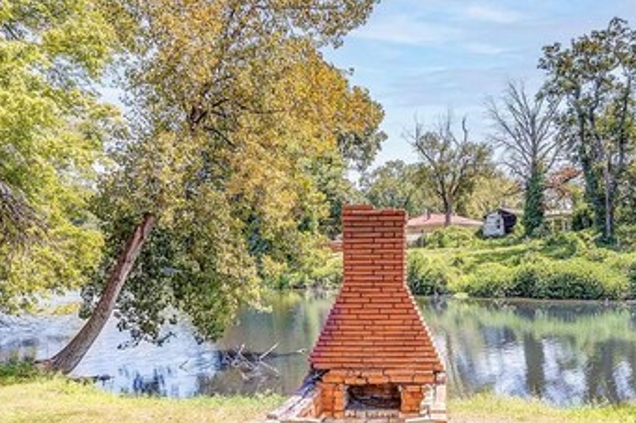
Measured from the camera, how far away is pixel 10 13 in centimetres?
799

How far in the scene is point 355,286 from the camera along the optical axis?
677 cm

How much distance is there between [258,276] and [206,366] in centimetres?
424

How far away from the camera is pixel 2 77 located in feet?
25.1

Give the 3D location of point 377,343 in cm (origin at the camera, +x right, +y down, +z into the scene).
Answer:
(63, 138, 651)

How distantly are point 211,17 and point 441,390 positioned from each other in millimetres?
9201

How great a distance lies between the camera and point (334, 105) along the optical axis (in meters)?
14.1

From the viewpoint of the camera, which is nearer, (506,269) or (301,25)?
(301,25)

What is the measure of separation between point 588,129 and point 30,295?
3416cm

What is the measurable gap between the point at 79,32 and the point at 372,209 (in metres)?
5.52

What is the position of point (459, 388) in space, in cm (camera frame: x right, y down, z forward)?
(332, 416, 1430)

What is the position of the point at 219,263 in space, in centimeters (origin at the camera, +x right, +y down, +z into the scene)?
(-200, 112, 1368)

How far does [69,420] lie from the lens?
8.23 m

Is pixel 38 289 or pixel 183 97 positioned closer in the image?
pixel 38 289

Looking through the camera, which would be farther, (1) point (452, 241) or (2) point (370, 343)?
(1) point (452, 241)

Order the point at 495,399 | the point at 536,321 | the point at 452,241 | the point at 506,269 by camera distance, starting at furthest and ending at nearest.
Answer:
the point at 452,241 > the point at 506,269 > the point at 536,321 > the point at 495,399

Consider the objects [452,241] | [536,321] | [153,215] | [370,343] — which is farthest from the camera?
[452,241]

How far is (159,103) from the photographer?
13552 millimetres

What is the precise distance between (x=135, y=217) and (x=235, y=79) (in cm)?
338

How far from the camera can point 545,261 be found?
30.7 metres

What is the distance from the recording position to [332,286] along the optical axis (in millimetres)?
38364

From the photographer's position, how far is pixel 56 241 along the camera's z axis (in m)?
10.3

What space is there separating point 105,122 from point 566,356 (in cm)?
1312
